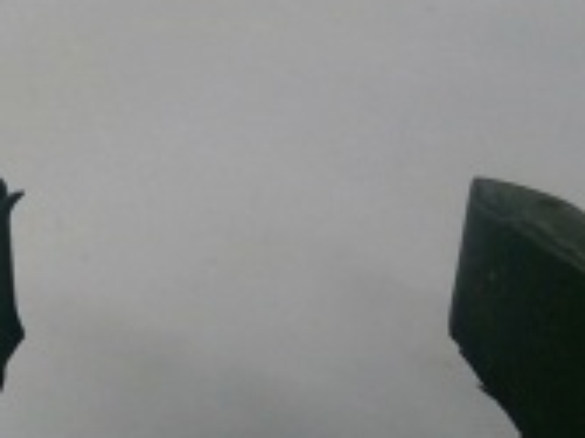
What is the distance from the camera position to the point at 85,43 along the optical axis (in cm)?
21.9

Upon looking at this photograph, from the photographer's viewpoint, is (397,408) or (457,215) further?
(457,215)

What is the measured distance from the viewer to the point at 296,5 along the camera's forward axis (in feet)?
0.75

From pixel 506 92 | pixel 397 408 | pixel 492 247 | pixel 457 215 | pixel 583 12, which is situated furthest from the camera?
pixel 583 12

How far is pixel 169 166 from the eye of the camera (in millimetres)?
182

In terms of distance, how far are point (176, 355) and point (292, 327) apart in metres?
0.02

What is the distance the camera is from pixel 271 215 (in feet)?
0.56

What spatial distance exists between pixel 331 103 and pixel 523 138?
4.6 centimetres

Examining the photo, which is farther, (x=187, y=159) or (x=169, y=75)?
(x=169, y=75)

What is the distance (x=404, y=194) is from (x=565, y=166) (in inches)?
1.43

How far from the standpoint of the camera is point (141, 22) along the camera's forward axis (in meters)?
0.23

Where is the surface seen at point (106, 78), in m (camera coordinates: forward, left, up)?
(0.207, 0.052, 0.039)

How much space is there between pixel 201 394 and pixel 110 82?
101mm

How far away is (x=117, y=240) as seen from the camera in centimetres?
16.6

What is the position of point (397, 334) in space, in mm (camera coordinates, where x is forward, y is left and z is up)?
(150, -19, -22)

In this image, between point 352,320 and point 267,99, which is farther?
point 267,99

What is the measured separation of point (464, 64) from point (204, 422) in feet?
0.39

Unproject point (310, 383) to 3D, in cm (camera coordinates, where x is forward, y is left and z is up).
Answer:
(14.2, -0.3, -3.0)

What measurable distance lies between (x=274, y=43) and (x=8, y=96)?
2.99 inches

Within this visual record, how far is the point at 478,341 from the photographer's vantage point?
10.1 centimetres

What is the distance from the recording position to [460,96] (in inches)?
7.76

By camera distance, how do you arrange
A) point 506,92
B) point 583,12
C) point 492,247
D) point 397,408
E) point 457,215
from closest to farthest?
point 492,247, point 397,408, point 457,215, point 506,92, point 583,12

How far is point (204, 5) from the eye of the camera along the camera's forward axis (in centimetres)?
23.0
